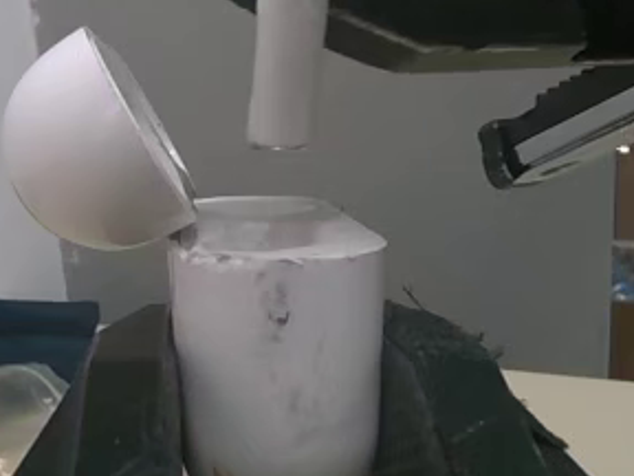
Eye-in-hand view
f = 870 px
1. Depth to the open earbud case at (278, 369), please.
Approximately 3.1 in.
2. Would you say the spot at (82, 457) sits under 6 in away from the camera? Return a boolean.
True
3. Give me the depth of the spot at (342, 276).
Approximately 3.0 in.
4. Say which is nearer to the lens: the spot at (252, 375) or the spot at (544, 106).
The spot at (252, 375).
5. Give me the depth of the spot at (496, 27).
Approximately 4.4 in.
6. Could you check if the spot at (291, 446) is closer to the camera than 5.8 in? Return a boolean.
True
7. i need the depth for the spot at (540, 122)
Approximately 5.3 in.
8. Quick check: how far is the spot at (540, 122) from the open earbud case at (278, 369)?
Approximately 3.0 in.
